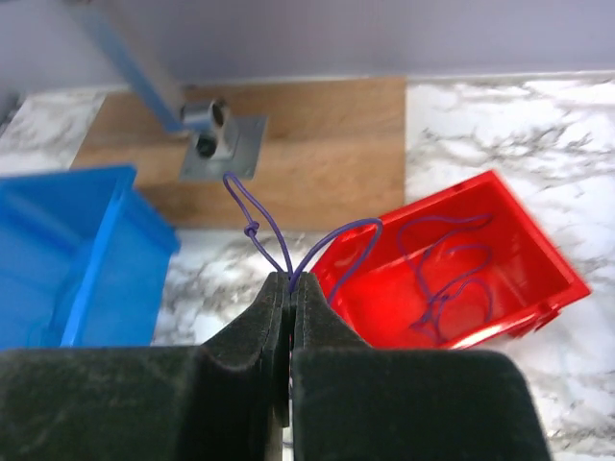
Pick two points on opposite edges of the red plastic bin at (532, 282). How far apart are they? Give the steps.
Actual size ≈ 11.7 cm
Edges: (420, 201), (479, 342)
Size in pixels = √((479 - 420)² + (342 - 201)²) = 153 px
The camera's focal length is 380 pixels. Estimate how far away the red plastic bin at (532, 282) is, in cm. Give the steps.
Depth = focal length × actual size / size in pixels = 380 × 11.7 / 153 = 29.1 cm
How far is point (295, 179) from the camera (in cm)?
42.6
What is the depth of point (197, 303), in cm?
39.0
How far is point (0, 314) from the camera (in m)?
0.357
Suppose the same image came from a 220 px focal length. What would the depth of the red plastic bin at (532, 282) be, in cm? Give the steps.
Depth = focal length × actual size / size in pixels = 220 × 11.7 / 153 = 16.8 cm
